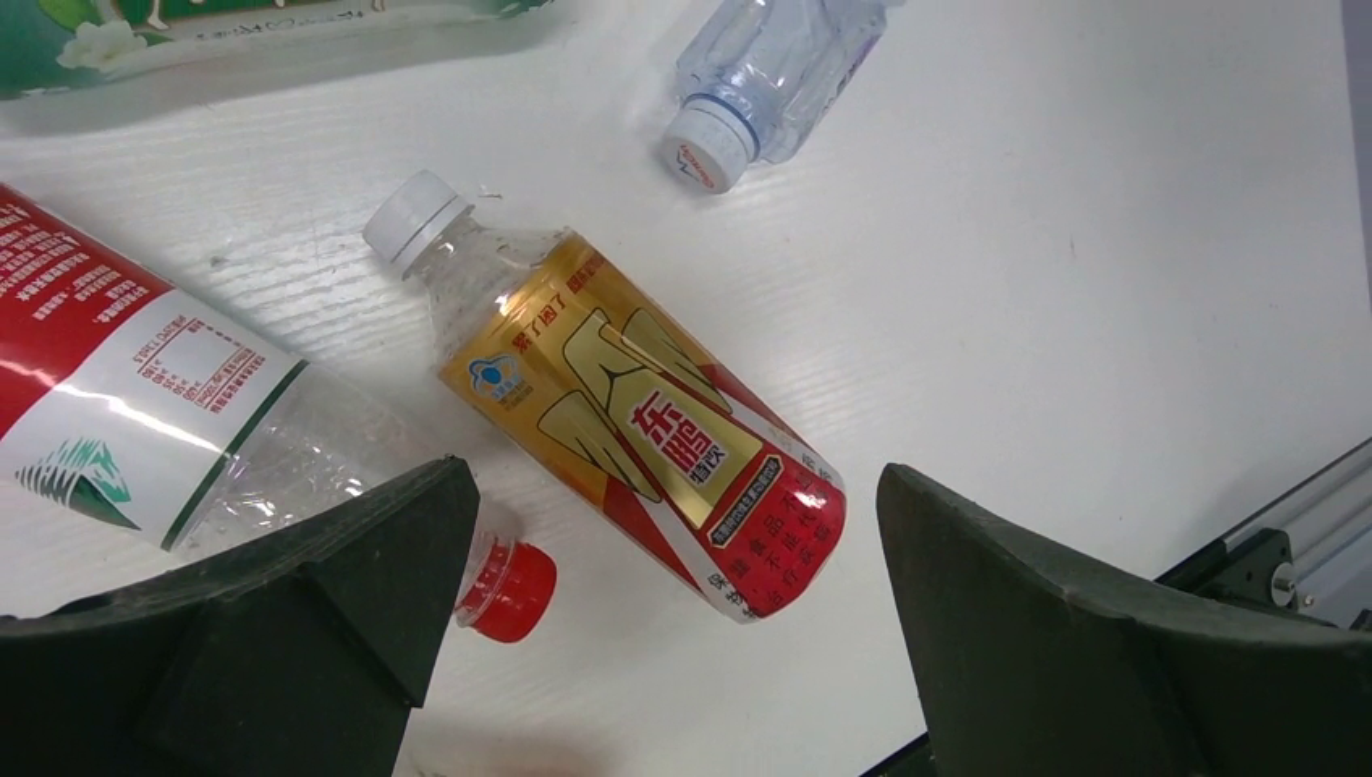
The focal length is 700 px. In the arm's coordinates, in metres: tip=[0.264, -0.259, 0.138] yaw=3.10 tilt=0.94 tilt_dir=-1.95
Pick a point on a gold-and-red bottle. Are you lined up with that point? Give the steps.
Gold-and-red bottle: pixel (568, 356)
Going straight down, the gripper lands at: (587, 445)
Offset right in the picture ≈ -0.007 m
Offset up in the picture ≈ 0.027 m
Picture right, in the arm's axes = (cos(yaw), sin(yaw)) = (cos(3.10), sin(3.10)) = (-0.999, 0.042)
Picture up, in the arm's axes = (-sin(yaw), cos(yaw)) = (-0.042, -0.999)
Move = offset right · picture right + offset up · picture up = -0.007 · (-0.999, 0.042) + 0.027 · (-0.042, -0.999) = (0.006, -0.027) m
Target = tip + move = (0.264, -0.259) + (0.006, -0.027) = (0.270, -0.286) m
Distance to move = √(0.006² + (-0.027)²) = 0.028 m
Lined up (within 0.02 m)? 0.028 ≥ 0.02, so no
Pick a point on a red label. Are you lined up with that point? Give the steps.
Red label: pixel (73, 287)
Going straight down, the gripper lands at: (587, 445)
Offset right in the picture ≈ -0.124 m
Offset up in the picture ≈ 0.042 m
Picture right, in the arm's axes = (cos(yaw), sin(yaw)) = (cos(3.10), sin(3.10)) = (-0.999, 0.042)
Picture up, in the arm's axes = (-sin(yaw), cos(yaw)) = (-0.042, -0.999)
Move = offset right · picture right + offset up · picture up = -0.124 · (-0.999, 0.042) + 0.042 · (-0.042, -0.999) = (0.122, -0.047) m
Target = tip + move = (0.264, -0.259) + (0.122, -0.047) = (0.386, -0.306) m
Distance to move = √(0.122² + (-0.047)²) = 0.131 m
Lined up (within 0.02 m)? 0.131 ≥ 0.02, so no
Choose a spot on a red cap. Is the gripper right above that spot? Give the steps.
Red cap: pixel (516, 581)
Going straight down, the gripper lands at: (587, 445)
Offset right in the picture ≈ -0.018 m
Offset up in the picture ≈ -0.045 m
Picture right, in the arm's axes = (cos(yaw), sin(yaw)) = (cos(3.10), sin(3.10)) = (-0.999, 0.042)
Picture up, in the arm's axes = (-sin(yaw), cos(yaw)) = (-0.042, -0.999)
Move = offset right · picture right + offset up · picture up = -0.018 · (-0.999, 0.042) + (-0.045) · (-0.042, -0.999) = (0.020, 0.044) m
Target = tip + move = (0.264, -0.259) + (0.020, 0.044) = (0.284, -0.215) m
Distance to move = √(0.020² + 0.044²) = 0.048 m
Lined up (within 0.02 m)? 0.048 ≥ 0.02, so no
